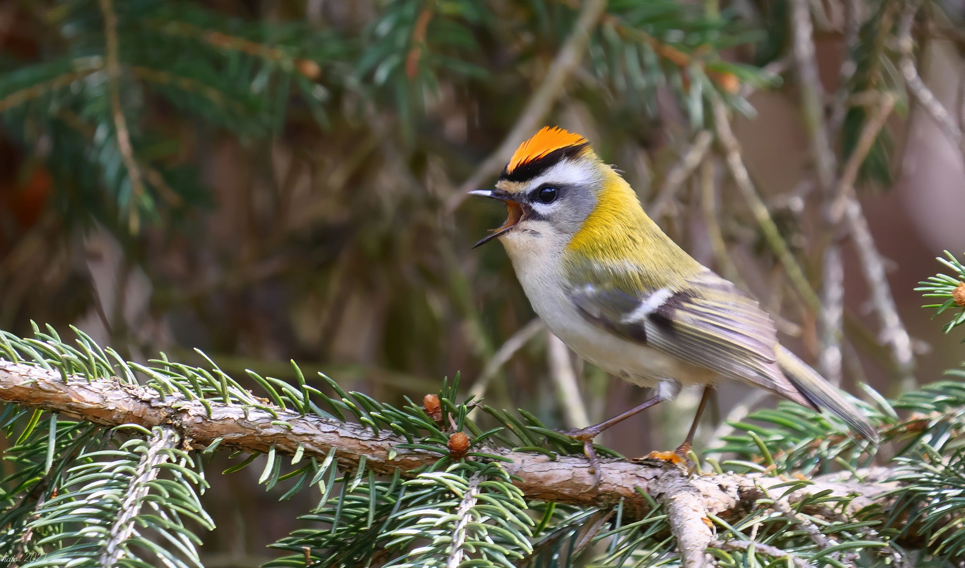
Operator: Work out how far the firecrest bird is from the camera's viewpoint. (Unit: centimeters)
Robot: 19.4 cm
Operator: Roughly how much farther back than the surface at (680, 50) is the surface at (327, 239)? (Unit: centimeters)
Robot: 5.6 cm
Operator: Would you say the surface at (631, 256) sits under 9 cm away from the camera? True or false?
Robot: false
